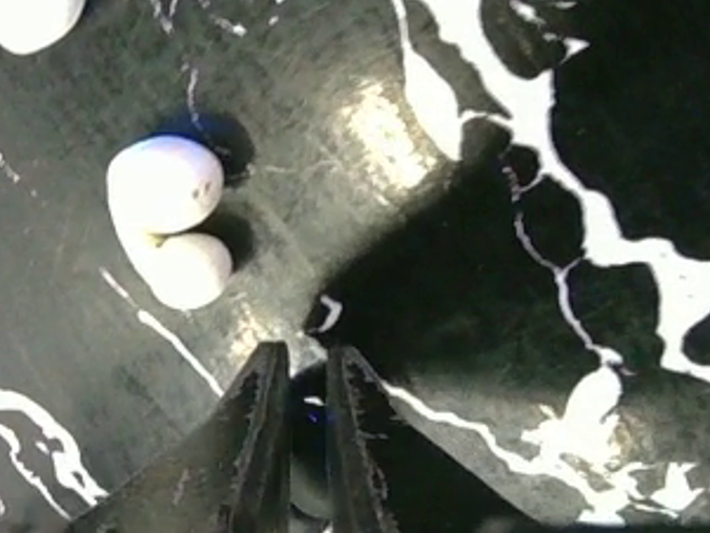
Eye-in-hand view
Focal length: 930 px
- I'd like to know which is nearer the camera: point [654, 350] or point [126, 437].
- Of point [654, 350] and point [126, 437], the lower depth value goes to point [654, 350].
- If you measured straight from point [187, 93] to point [126, 437] with a ruler, what would you get? Give it in meters.
- Taking depth into account, point [187, 93] and point [126, 437] are 0.074 meters apart.
- Distance from point [156, 161] to point [529, 409]? Give it in meters.
- A string stretched from point [529, 409] to point [156, 161] would measure 0.069 meters.
- Compute the depth of point [112, 43] in camera coordinates. Give it in meters.
- The range from the camera to point [112, 43] is 0.146 meters.
- Measure the straight-line distance from point [654, 350] to point [567, 331]. Give it in meters.
- distance from point [654, 350] to point [567, 331] is roughly 0.012 meters
- Can you tell how far point [156, 161] is from the camera? Give it in meters.
- Point [156, 161] sits 0.139 meters from the camera.
- Please report the distance between the lens and point [567, 331]. Give it in meters.
- The z-distance from the camera to point [567, 331] is 0.139 meters.
- What's the camera's distance to point [529, 409]? Give it in meters.
- The range from the camera to point [529, 409] is 0.147 meters.
